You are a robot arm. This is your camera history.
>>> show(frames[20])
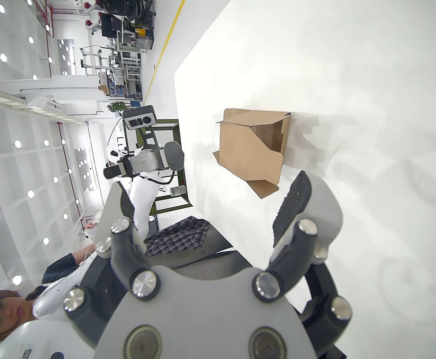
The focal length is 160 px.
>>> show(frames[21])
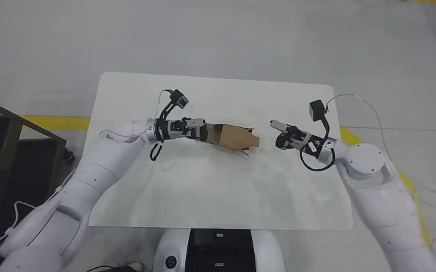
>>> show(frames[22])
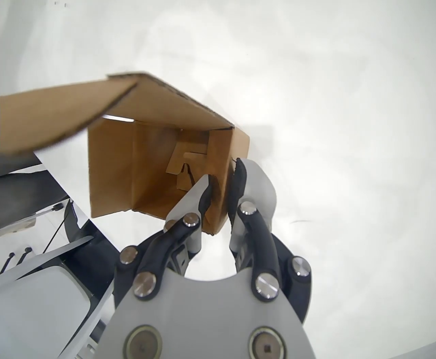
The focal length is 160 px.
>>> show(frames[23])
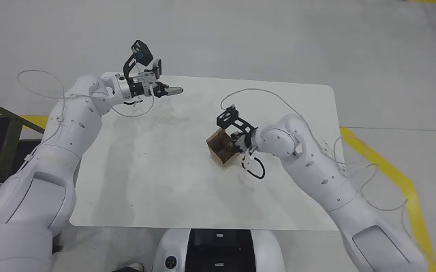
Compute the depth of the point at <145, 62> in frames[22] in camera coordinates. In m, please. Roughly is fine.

Its depth is about 0.2m.

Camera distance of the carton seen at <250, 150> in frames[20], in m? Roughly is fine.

The camera is 0.2m from the carton seen at <250, 150> in frames[20].

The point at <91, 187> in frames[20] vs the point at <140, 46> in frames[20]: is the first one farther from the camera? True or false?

True

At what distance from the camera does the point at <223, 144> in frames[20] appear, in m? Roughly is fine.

It's about 0.3m away.

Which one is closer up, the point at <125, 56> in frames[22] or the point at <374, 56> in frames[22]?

The point at <374, 56> in frames[22] is closer to the camera.

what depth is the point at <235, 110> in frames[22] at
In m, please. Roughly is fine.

Around 0.2m.

